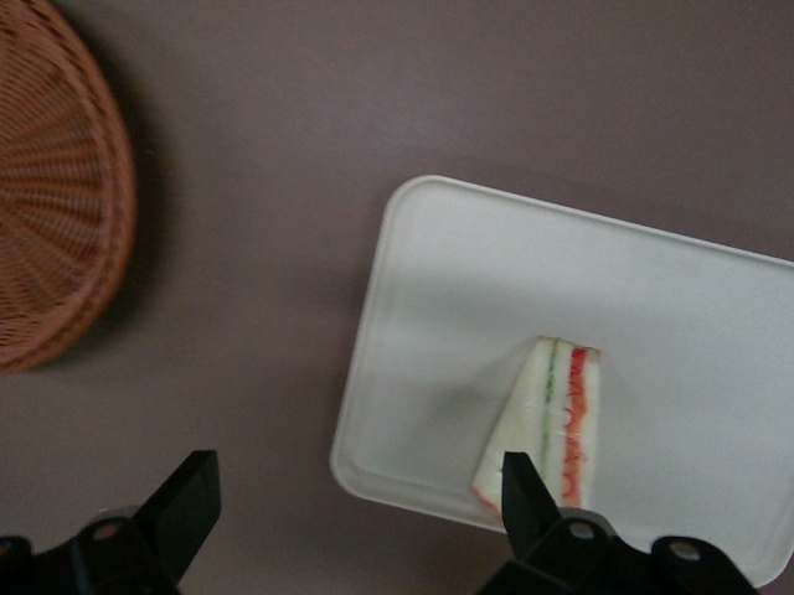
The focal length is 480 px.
Depth aside, aligning with the tray @ 484,272 needs a move of 8 cm to the right and 4 cm up.
Depth aside, aligning with the basket @ 67,172 needs a move of 23 cm to the left and 12 cm up.
The basket @ 67,172 lies ahead of the gripper tips, along the gripper axis, by 21 cm.
